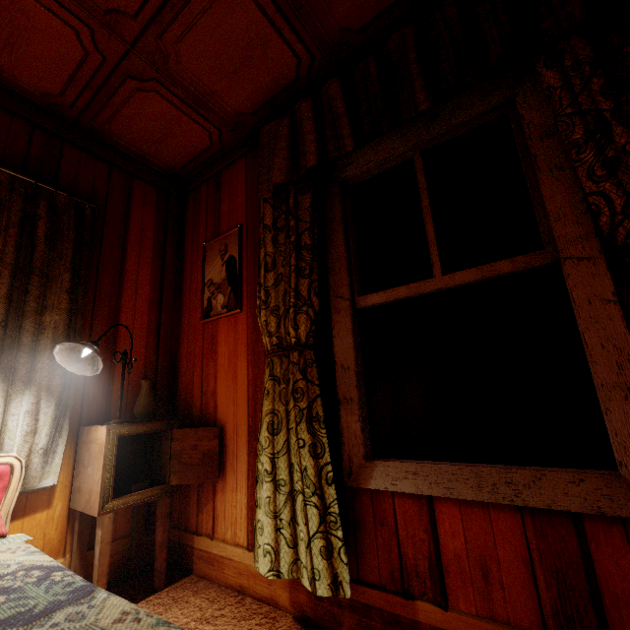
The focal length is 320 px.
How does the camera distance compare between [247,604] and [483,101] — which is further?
[247,604]

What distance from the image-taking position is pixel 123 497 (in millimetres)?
1688

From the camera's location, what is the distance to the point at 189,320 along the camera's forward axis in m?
2.42

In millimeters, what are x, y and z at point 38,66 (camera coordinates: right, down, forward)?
(-1589, -1430, 1812)

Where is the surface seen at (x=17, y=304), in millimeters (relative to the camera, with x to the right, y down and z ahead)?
(-1633, -57, 1728)

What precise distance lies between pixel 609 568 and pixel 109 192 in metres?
3.24

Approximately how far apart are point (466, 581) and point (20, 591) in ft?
4.61

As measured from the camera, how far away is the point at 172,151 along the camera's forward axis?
2.47 m

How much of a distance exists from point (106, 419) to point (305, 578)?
155cm

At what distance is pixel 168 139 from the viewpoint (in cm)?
236

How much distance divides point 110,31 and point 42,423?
211cm

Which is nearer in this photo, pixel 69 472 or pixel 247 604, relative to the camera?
pixel 247 604

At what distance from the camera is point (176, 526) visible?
208 cm

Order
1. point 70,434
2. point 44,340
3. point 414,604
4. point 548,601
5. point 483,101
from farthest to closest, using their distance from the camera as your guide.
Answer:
point 70,434
point 44,340
point 483,101
point 414,604
point 548,601

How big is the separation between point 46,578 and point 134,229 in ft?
7.10

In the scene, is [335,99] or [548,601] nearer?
[548,601]

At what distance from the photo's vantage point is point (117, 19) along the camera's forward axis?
63.7 inches

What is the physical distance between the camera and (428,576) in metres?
1.20

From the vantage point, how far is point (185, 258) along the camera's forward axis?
2.61 metres

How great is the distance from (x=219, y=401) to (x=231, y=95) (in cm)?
200

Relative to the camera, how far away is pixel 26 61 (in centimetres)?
178

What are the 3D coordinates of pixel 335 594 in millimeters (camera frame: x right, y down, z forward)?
(80, 1101, 1243)

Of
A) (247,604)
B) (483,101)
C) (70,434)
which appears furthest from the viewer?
(70,434)
